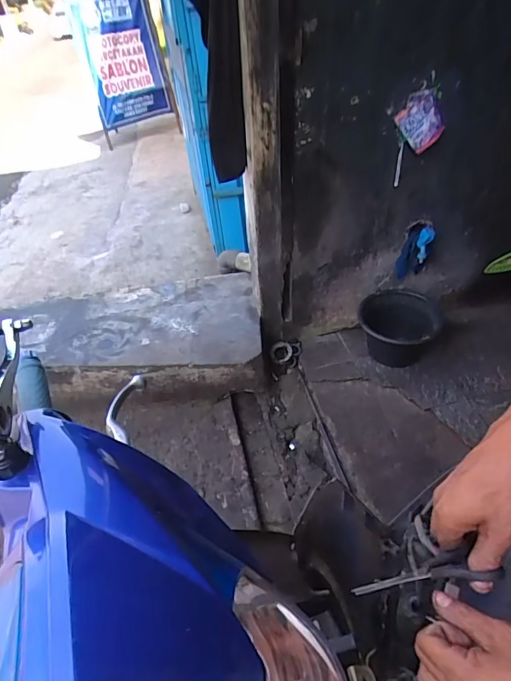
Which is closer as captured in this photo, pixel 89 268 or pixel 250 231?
pixel 250 231

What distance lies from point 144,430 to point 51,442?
129.3 cm

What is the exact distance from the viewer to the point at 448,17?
1.190m

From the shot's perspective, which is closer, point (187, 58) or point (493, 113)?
point (493, 113)

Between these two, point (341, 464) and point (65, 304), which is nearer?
point (341, 464)

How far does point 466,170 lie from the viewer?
1.387m

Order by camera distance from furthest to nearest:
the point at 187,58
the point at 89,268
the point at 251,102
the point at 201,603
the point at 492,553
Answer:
1. the point at 89,268
2. the point at 187,58
3. the point at 251,102
4. the point at 492,553
5. the point at 201,603

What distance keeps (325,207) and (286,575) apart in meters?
1.098

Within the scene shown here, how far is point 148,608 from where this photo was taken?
0.226 metres

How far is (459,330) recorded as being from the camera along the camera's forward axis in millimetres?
1675

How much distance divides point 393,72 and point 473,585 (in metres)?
1.231

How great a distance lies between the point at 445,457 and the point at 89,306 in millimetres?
1373

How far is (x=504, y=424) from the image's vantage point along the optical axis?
40.8 centimetres

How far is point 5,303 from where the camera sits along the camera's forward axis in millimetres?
2522

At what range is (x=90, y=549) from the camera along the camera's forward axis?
0.245m

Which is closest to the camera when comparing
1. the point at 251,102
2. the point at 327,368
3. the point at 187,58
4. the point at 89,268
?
the point at 251,102

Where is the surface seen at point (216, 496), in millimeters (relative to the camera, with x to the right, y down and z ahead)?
(-120, 480, 1335)

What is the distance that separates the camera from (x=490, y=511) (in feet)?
1.282

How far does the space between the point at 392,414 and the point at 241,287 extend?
0.737m

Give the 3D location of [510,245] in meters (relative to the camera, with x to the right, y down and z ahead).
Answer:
(0.920, -0.344, 1.573)

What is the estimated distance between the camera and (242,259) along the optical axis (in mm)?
1767

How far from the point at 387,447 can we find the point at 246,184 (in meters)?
0.922

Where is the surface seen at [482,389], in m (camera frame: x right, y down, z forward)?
(0.764, 0.164, 1.467)
